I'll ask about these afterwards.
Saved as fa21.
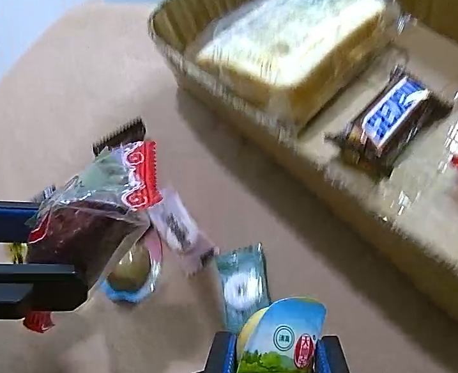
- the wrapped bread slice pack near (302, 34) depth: 21.7 cm
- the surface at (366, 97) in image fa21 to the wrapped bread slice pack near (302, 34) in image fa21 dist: 5.4 cm
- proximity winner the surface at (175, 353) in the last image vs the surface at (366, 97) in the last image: the surface at (175, 353) in the last image
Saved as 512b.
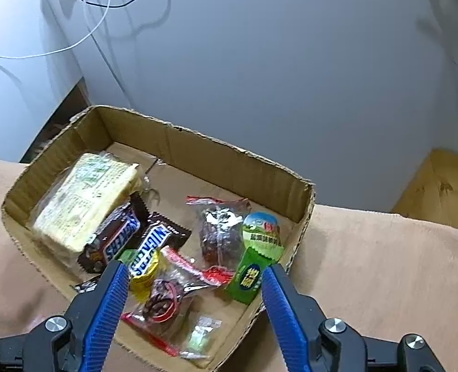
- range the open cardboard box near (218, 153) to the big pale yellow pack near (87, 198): 12.9 cm
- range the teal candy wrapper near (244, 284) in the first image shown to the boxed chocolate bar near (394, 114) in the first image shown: 11.5 cm
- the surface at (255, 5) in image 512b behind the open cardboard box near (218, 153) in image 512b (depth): 21.7 cm
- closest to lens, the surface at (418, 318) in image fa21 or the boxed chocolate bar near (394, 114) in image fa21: the surface at (418, 318) in image fa21
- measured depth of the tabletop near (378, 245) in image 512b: 24.8 cm
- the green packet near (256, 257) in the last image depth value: 21.7 cm
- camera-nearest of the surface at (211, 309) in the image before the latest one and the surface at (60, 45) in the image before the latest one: the surface at (211, 309) in the image before the latest one
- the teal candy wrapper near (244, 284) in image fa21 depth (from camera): 18.8 cm
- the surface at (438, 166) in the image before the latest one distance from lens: 18.6 cm
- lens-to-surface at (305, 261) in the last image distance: 24.7 cm
